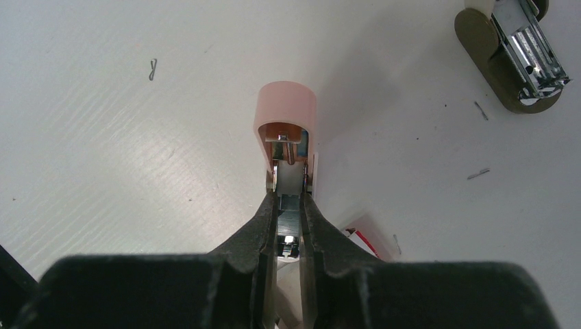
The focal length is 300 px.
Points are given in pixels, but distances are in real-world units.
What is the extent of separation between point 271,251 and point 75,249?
18.0cm

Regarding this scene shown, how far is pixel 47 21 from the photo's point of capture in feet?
0.56

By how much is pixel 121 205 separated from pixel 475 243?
21.4cm

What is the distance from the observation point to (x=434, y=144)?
0.534 feet

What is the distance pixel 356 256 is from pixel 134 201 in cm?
15.8

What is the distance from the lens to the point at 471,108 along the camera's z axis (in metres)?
0.16

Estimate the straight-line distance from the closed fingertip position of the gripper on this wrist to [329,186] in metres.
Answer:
0.03

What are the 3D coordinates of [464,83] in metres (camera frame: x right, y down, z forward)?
(0.092, -0.043, 0.157)

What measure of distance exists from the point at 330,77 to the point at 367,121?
3.2 cm

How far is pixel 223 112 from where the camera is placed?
170 millimetres

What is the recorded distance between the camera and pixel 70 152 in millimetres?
181

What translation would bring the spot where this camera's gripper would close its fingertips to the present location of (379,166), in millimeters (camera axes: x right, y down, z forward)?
(51, -16, 18)

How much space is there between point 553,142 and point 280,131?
0.15 meters

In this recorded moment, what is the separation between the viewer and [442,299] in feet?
0.10

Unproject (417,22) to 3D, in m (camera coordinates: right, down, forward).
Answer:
(0.066, -0.075, 0.154)

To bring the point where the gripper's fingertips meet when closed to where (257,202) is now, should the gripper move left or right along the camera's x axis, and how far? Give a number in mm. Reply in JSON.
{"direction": "left", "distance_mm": 20}

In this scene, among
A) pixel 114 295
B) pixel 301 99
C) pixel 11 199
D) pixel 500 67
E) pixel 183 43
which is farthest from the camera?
pixel 11 199

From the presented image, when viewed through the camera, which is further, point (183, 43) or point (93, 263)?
point (183, 43)

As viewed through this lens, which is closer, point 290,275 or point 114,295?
point 114,295

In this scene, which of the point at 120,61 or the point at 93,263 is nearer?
the point at 93,263

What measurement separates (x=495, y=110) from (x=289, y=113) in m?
0.12

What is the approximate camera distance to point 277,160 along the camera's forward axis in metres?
0.14

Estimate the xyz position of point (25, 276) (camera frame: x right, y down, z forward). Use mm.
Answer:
(-180, 75, 196)

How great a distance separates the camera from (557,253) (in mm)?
166

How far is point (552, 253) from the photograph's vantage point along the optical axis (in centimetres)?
16.6

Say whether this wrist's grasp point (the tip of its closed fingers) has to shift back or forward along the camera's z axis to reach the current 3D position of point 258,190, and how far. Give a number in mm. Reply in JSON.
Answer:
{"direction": "forward", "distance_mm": 26}

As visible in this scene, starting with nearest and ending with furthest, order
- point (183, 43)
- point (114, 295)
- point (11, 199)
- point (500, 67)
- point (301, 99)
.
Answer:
point (114, 295)
point (301, 99)
point (500, 67)
point (183, 43)
point (11, 199)
